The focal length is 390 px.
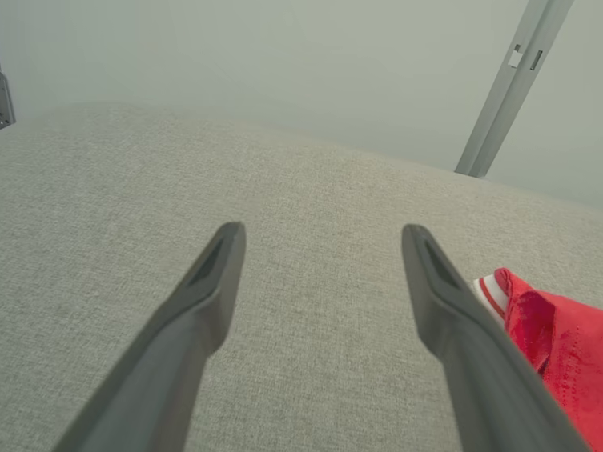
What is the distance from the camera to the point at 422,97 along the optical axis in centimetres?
72.9

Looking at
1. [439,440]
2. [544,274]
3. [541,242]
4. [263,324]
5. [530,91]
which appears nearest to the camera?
[439,440]

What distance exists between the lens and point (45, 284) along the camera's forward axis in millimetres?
231

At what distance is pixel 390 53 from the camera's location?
2.267ft

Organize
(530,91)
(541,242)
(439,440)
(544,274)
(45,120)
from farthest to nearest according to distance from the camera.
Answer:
(530,91) > (45,120) > (541,242) > (544,274) > (439,440)

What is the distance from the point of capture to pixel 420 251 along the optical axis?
0.094 metres

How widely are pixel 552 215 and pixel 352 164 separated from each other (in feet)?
0.747

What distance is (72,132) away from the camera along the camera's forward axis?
389 millimetres

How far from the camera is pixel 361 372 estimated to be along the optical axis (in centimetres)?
21.9

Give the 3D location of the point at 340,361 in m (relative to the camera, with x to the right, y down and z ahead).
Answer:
(0.023, 0.077, 0.223)

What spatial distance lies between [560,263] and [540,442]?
1.116 ft

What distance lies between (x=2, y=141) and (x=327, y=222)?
12.50 inches

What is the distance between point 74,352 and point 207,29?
66.1 centimetres

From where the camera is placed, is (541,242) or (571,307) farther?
(541,242)

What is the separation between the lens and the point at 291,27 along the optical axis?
0.686m

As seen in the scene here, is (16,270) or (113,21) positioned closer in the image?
(16,270)

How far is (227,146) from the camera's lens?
41.5 cm

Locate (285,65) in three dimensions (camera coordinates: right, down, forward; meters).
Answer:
(-0.030, -0.304, 0.724)

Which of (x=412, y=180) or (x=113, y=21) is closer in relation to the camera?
(x=412, y=180)

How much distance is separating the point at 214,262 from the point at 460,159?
798mm

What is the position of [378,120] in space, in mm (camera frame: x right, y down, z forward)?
(153, -211, 764)

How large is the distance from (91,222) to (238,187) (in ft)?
0.386

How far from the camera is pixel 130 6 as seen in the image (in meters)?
0.695
